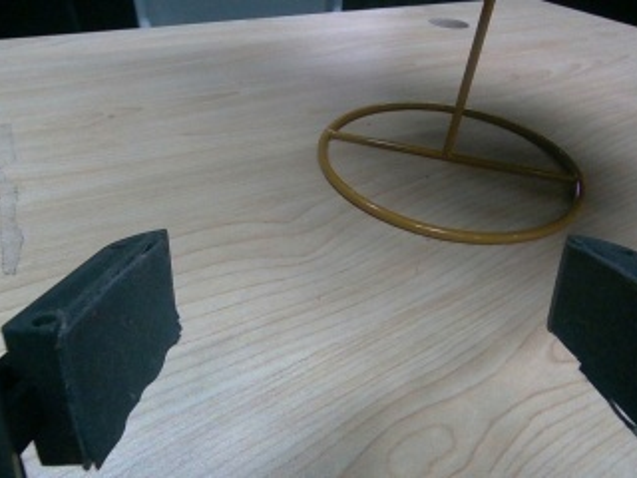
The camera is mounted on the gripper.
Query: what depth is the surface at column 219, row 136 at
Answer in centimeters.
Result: The depth is 28.6 centimeters.
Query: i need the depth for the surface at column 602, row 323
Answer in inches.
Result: Approximately 3.1 inches.
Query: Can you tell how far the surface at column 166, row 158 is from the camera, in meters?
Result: That's 0.260 meters.
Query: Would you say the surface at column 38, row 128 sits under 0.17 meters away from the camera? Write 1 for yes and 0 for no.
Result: 0
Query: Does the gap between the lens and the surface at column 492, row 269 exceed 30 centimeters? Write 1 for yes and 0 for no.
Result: 0
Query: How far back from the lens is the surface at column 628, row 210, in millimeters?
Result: It's about 241 millimeters away.
